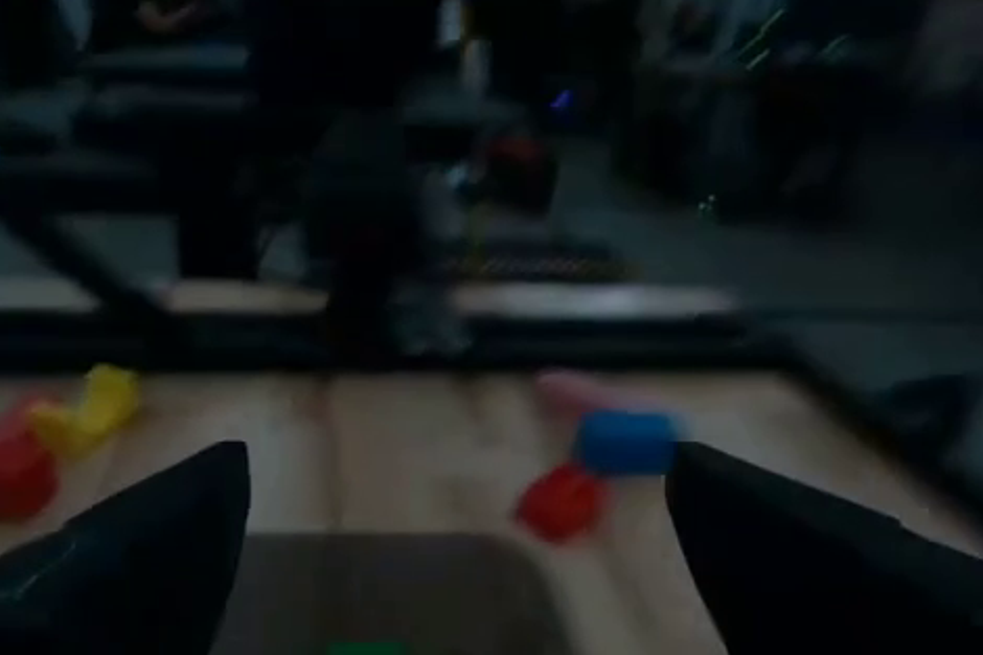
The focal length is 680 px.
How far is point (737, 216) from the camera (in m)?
4.183
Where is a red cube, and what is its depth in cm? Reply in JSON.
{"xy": [557, 509], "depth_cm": 37.5}
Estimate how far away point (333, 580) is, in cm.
25.7
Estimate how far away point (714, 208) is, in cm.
424.8
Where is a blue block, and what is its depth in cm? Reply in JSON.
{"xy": [628, 440], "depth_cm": 42.3}
